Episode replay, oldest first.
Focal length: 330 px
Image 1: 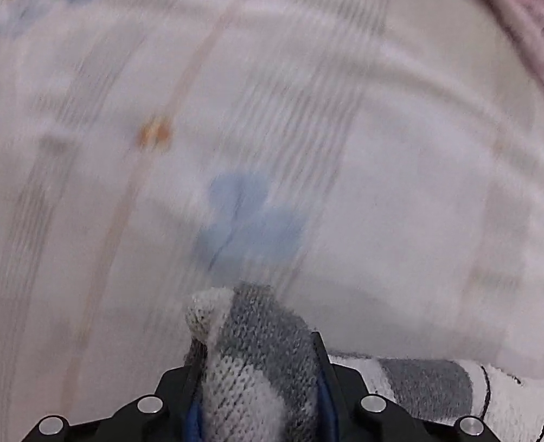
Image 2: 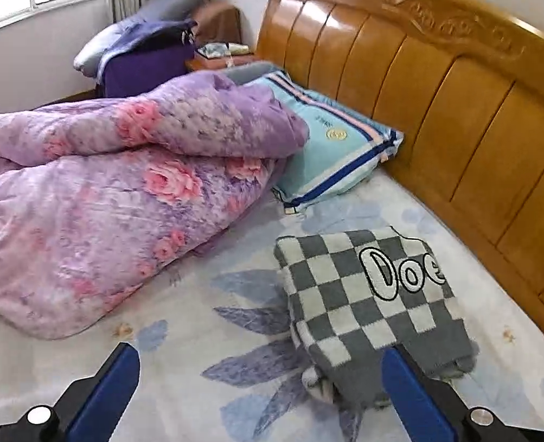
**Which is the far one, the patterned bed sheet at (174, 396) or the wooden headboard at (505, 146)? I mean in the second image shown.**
wooden headboard

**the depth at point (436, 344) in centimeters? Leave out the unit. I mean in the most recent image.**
46.7

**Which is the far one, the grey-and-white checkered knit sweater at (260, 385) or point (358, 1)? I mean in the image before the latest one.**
point (358, 1)

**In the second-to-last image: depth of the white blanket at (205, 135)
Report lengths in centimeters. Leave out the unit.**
27.8

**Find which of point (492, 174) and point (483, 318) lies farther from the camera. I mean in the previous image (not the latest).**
point (492, 174)

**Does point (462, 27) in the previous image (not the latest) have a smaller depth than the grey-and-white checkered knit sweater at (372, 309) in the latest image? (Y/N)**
Y.

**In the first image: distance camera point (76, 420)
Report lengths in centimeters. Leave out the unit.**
22.5

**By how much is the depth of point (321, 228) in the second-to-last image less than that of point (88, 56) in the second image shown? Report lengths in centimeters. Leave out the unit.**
140.4

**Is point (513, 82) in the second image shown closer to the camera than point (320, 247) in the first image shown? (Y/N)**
N.

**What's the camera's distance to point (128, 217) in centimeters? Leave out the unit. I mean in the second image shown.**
57.9

